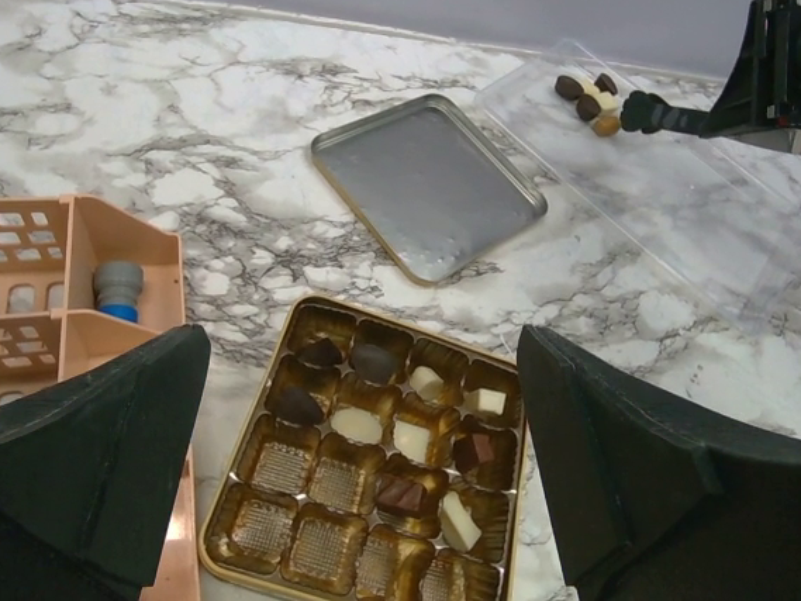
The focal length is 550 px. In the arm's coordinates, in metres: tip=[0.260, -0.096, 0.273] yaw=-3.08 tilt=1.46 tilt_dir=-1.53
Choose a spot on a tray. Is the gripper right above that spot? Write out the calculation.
Tray: at (294, 529)
Going straight down, the gripper lands at: (282, 501)
Error right in the image ≈ 0.011 m
Error up in the image ≈ -0.012 m
Image right, in the arm's axes = (cos(yaw), sin(yaw)) = (cos(-3.08), sin(-3.08)) = (-0.998, -0.062)
Image up, in the arm's axes = (-sin(yaw), cos(yaw)) = (0.062, -0.998)
Move = error right · image right + error up · image up = 0.011 · (-0.998, -0.062) + (-0.012) · (0.062, -0.998) = (-0.012, 0.011) m
Goal = tip + move = (0.260, -0.096) + (-0.012, 0.011) = (0.248, -0.085) m
Distance to move = √((-0.012)² + 0.011²) = 0.016 m
Lined up (within 0.02 m)? 0.016 < 0.02, so yes
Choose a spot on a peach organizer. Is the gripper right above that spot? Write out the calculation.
Peach organizer: at (17, 325)
Going straight down, the gripper lands at: (282, 501)
Error right in the image ≈ -0.160 m
Error up in the image ≈ 0.077 m
Image right, in the arm's axes = (cos(yaw), sin(yaw)) = (cos(-3.08), sin(-3.08)) = (-0.998, -0.062)
Image up, in the arm's axes = (-sin(yaw), cos(yaw)) = (0.062, -0.998)
Move = error right · image right + error up · image up = -0.160 · (-0.998, -0.062) + 0.077 · (0.062, -0.998) = (0.164, -0.067) m
Goal = tip + move = (0.260, -0.096) + (0.164, -0.067) = (0.424, -0.163) m
Distance to move = √(0.164² + (-0.067)²) = 0.177 m
Lined up (within 0.02 m)? 0.177 ≥ 0.02, so no
